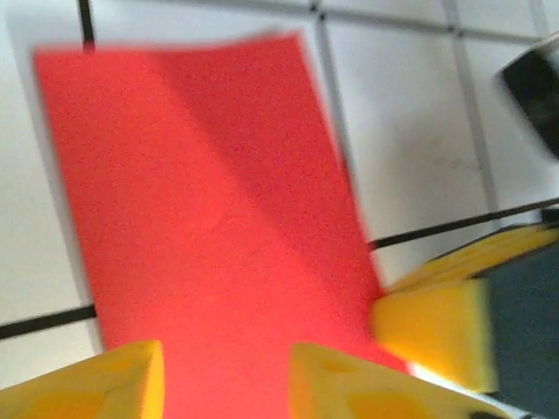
what's the in-plane offset to the red sheet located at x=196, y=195 from the tool tip's line -> 0.3 inches left; 0.2 inches up
Quick check: fingertips to the red sheet, along the approach axis, how far? -> 2.6 inches
